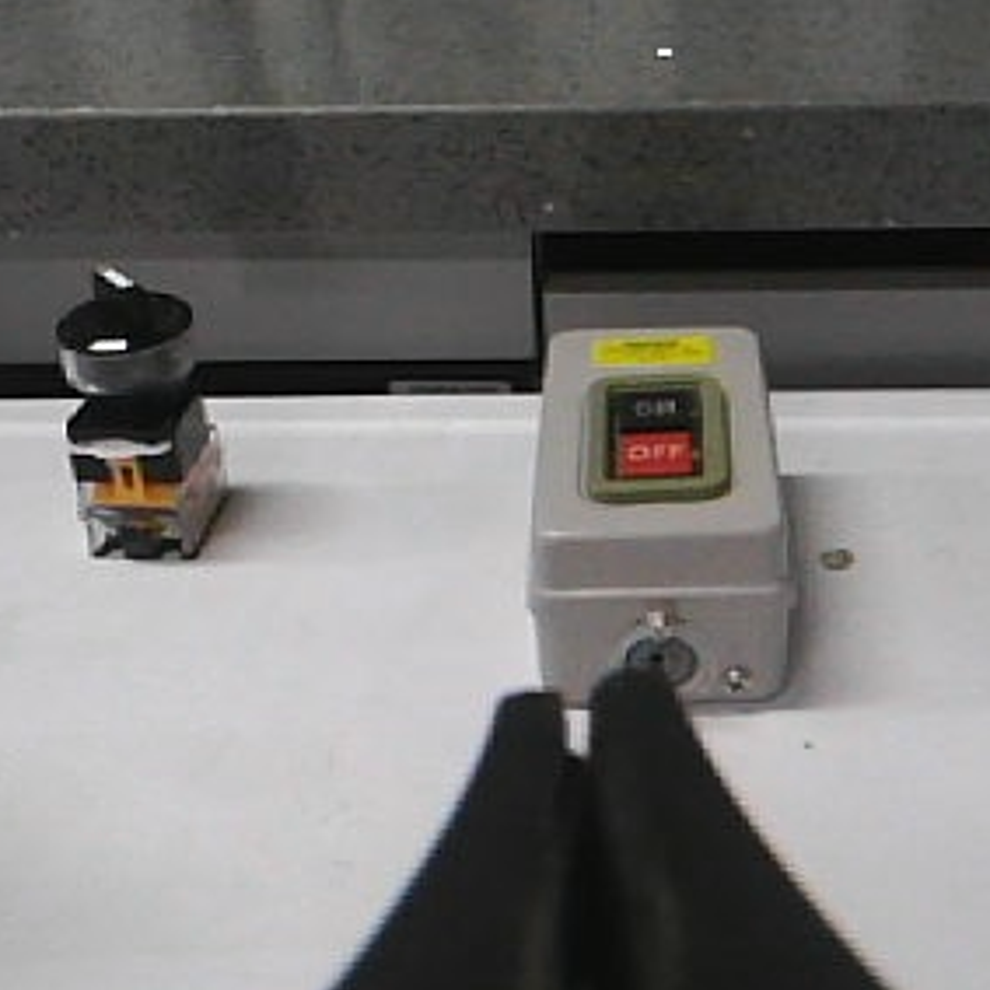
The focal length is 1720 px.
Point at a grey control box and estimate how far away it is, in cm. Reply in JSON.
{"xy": [662, 526], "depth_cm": 37.7}
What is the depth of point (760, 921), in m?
0.082
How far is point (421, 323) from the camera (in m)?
0.536
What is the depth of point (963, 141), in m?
0.481
